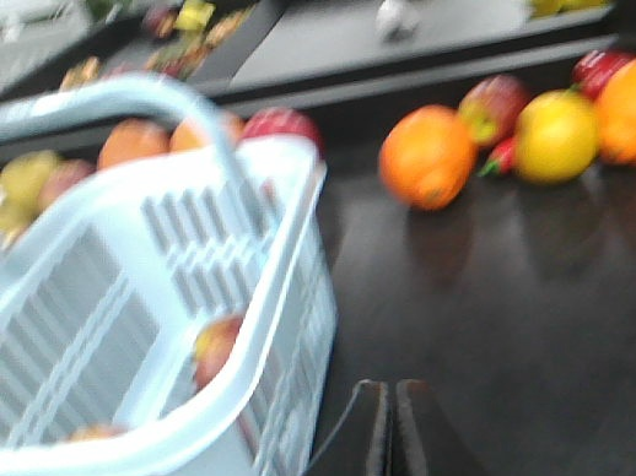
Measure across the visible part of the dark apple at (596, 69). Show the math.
True span: about 5.8 cm
Edges: (580, 87), (614, 51)
Span in pixels = sqrt((614 - 580)^2 + (87 - 51)^2) = 50 px
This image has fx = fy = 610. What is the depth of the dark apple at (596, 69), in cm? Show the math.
Depth = focal length * true span / span in pixels = 610 * 5.8 / 50 = 70.8 cm
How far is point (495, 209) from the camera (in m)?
0.61
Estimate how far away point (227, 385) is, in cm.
25.4
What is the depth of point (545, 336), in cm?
45.2
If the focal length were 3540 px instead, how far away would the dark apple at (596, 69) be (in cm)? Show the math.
Depth = focal length * true span / span in pixels = 3540 * 5.8 / 50 = 410.6 cm
